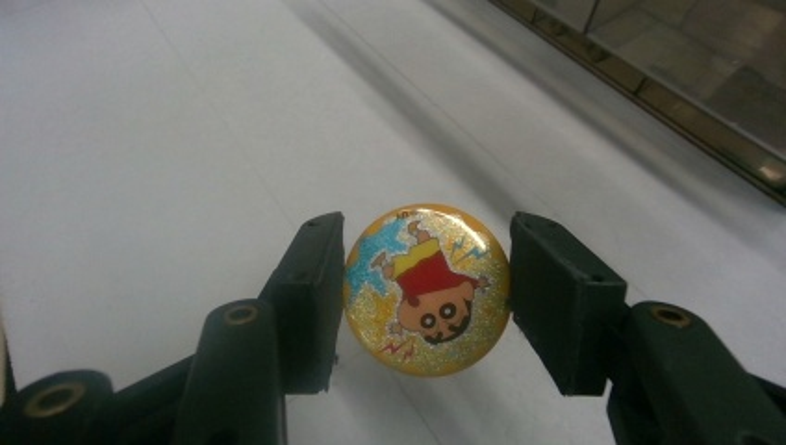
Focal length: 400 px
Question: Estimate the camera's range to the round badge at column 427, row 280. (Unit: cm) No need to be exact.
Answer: 8 cm

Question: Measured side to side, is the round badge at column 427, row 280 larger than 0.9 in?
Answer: Yes

